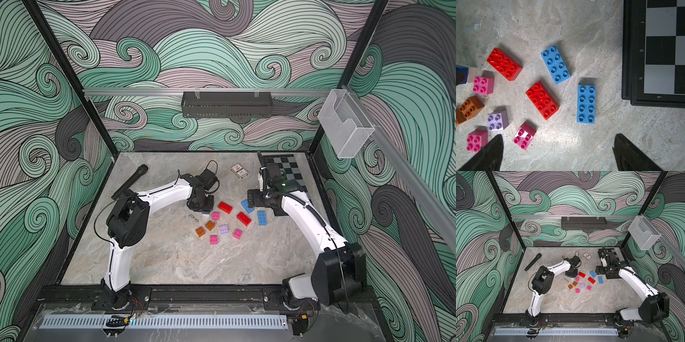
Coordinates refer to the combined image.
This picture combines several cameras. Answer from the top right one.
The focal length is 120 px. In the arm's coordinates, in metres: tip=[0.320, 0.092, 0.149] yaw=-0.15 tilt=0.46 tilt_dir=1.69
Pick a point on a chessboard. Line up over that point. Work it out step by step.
Chessboard: at (680, 29)
Going straight down, the gripper lands at: (567, 97)
Gap right in the picture: about 0.163 m
Gap up in the picture: about 0.105 m
Picture right, in the arm's axes = (cos(yaw), sin(yaw)) = (cos(-0.15), sin(-0.15)) = (0.989, -0.149)
Picture up, in the arm's axes = (-sin(yaw), cos(yaw)) = (0.149, 0.989)
Move = gap right * picture right + gap up * picture up = 0.163 * (0.989, -0.149) + 0.105 * (0.149, 0.989) = (0.177, 0.080) m
Goal = tip + move = (0.320, 0.092) + (0.177, 0.080) = (0.497, 0.172) m
Distance to move = sqrt(0.177^2 + 0.080^2) = 0.194 m
Lined up already (within 0.02 m)? 0.194 >= 0.02, so no
